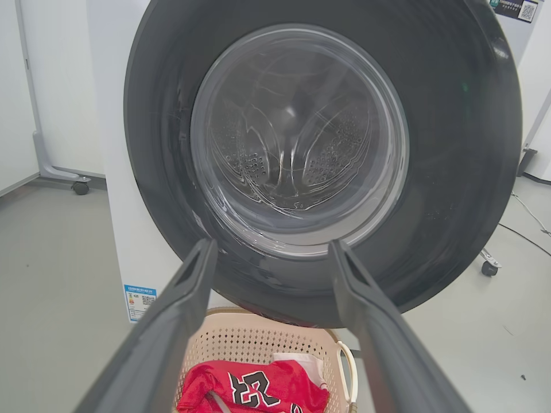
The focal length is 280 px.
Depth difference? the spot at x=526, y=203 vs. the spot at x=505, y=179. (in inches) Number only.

64.0

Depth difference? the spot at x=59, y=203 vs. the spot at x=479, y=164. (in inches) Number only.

30.6

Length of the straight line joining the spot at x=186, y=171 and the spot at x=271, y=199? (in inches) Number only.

5.9

